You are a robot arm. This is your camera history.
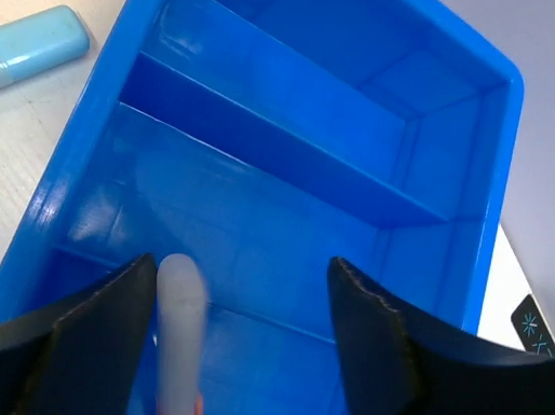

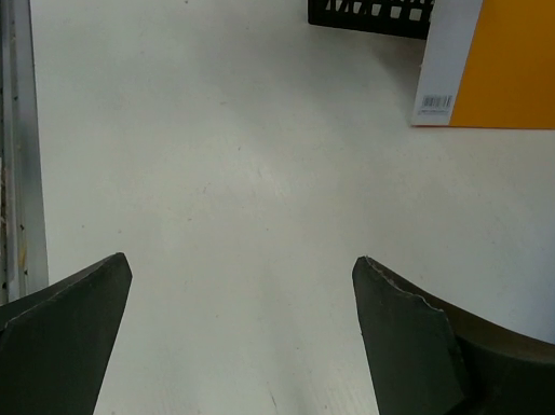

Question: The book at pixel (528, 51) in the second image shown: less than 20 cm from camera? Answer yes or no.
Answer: no

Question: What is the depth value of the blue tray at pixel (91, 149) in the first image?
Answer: Maybe 13.3 cm.

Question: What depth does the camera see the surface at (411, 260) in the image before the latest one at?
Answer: Looks like 24.1 cm.

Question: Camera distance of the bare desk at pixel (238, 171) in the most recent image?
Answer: It's 40.8 cm away.

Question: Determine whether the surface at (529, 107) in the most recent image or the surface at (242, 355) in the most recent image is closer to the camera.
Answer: The surface at (242, 355) in the most recent image is nearer.

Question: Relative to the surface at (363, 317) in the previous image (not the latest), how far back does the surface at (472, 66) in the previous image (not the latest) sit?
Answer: That's about 13.1 cm.

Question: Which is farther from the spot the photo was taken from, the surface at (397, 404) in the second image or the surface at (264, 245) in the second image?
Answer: The surface at (264, 245) in the second image is deeper.

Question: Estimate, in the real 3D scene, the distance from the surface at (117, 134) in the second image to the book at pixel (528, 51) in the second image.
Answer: It's about 39.2 cm.

